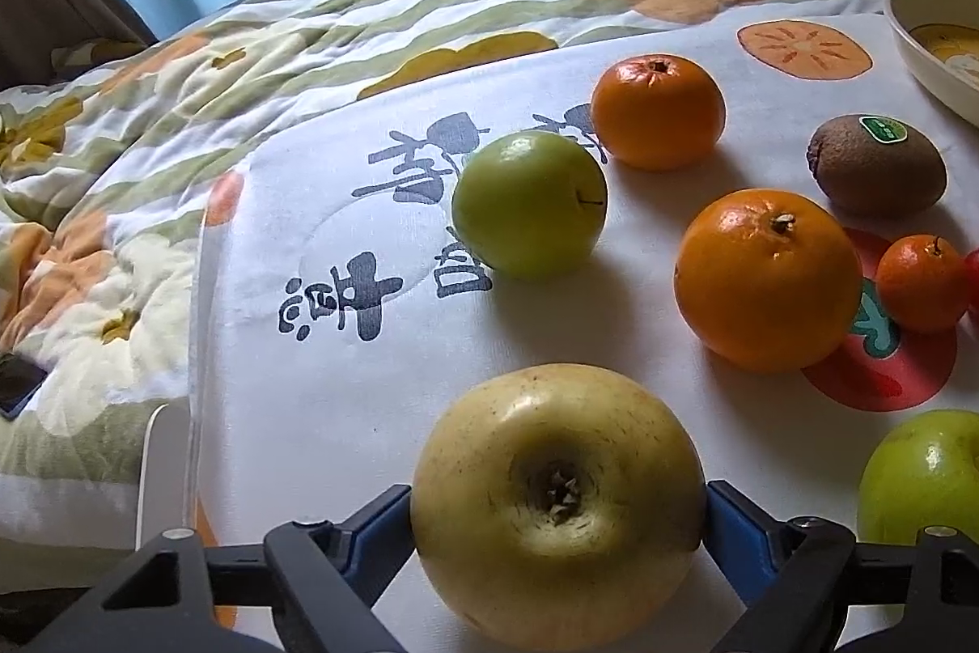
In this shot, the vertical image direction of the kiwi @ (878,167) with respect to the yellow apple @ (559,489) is up.
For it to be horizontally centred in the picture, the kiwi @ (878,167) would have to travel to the left.
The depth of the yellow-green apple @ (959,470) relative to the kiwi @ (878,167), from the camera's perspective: closer.
